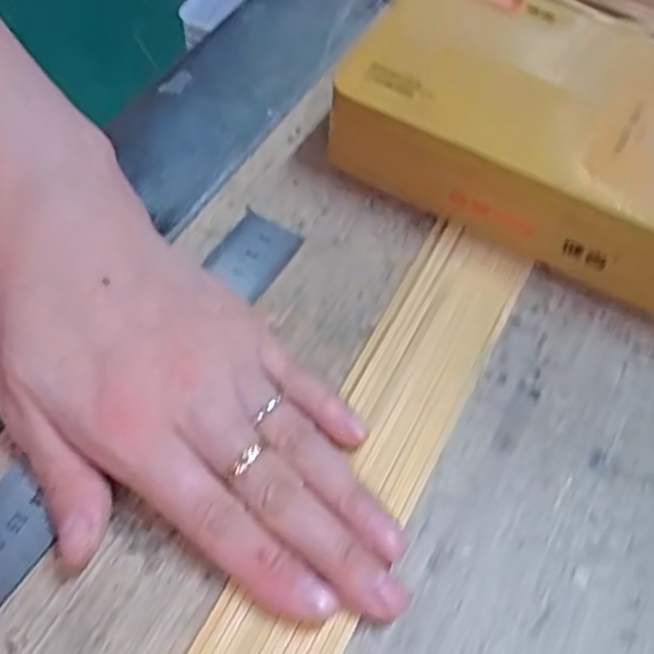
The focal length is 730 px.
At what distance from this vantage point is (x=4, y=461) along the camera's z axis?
234 mm

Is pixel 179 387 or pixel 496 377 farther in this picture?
pixel 496 377

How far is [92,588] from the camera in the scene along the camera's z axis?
0.212m

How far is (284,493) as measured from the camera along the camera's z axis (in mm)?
216

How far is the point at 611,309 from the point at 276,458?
0.487 ft

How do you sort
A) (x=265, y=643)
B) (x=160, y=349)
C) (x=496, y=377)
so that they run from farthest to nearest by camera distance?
1. (x=496, y=377)
2. (x=160, y=349)
3. (x=265, y=643)

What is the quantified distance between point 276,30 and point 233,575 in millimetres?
266

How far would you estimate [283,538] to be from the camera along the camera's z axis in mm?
212

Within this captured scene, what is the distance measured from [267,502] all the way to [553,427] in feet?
0.351

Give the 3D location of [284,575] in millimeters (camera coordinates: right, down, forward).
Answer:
(-12, 72, 206)

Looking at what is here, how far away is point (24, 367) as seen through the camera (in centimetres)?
21.9

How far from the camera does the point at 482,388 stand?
0.858ft

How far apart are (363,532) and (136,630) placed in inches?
2.87

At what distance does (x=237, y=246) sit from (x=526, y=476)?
5.51 inches

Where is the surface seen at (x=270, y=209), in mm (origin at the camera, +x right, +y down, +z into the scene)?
(-23, -47, 307)

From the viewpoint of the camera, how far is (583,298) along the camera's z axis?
0.954ft

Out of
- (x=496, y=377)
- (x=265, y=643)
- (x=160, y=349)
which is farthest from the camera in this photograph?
(x=496, y=377)

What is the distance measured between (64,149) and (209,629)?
163 millimetres

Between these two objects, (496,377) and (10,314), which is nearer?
(10,314)

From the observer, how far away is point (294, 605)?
203 millimetres

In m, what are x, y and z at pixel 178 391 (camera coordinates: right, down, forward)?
(-0.045, 0.020, 0.222)

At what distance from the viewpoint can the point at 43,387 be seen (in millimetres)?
217
